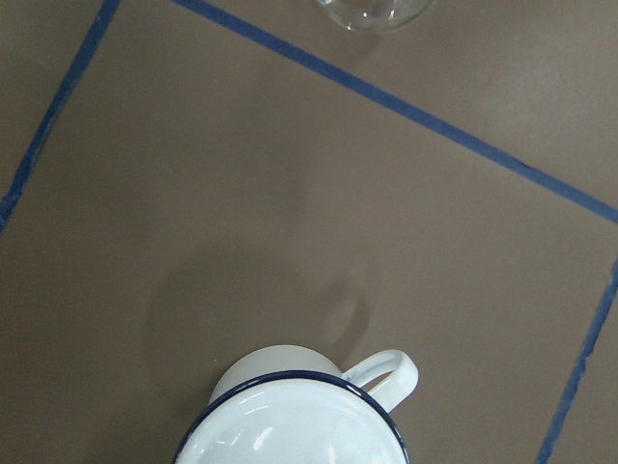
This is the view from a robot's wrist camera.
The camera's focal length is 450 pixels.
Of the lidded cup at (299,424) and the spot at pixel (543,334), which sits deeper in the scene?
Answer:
the spot at pixel (543,334)
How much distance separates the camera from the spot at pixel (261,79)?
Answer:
11.8 inches
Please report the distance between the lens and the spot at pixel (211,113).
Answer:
11.6 inches
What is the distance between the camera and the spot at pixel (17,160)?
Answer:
11.0 inches
